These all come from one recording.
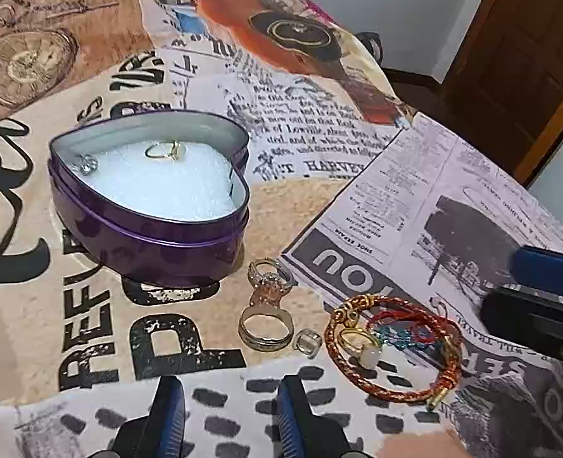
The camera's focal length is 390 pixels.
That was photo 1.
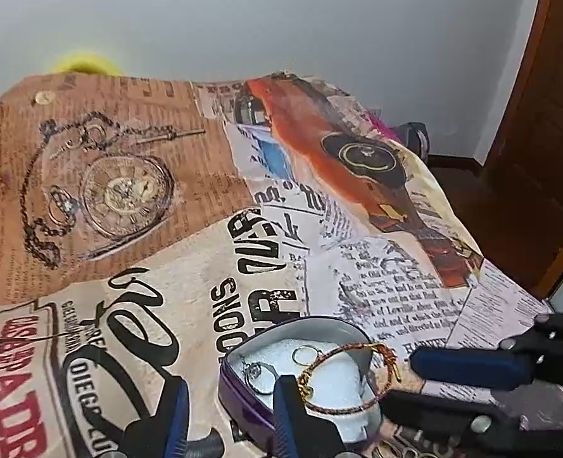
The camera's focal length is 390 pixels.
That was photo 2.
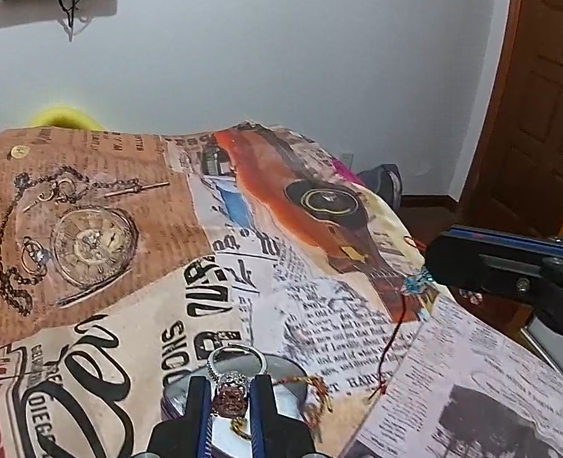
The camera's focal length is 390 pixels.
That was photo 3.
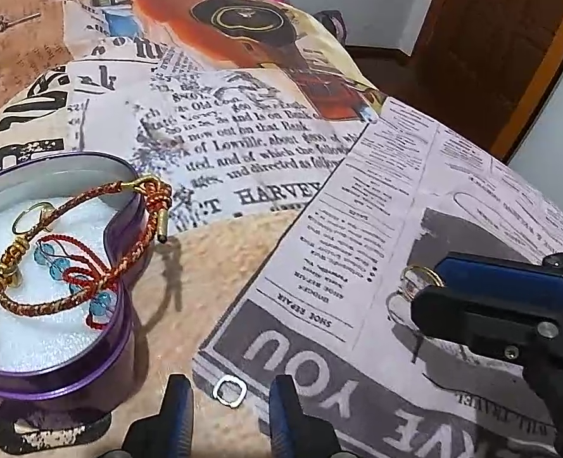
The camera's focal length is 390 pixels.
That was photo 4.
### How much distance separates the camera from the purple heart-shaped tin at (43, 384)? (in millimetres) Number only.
77

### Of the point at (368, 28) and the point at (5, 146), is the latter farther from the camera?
No.

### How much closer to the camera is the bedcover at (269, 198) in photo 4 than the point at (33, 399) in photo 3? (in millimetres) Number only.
31

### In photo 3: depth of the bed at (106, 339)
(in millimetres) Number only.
306

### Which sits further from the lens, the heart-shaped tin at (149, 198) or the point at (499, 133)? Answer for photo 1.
point at (499, 133)

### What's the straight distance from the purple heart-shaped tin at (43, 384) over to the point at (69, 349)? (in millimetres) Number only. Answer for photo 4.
12

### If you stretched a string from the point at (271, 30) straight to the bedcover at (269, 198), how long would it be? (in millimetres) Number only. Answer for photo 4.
449

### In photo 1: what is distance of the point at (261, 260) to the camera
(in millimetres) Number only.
183

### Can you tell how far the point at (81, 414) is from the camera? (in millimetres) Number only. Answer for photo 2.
195

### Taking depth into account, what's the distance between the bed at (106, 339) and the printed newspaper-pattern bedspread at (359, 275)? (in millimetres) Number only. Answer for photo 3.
280

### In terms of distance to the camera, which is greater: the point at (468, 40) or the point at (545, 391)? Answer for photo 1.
point at (468, 40)

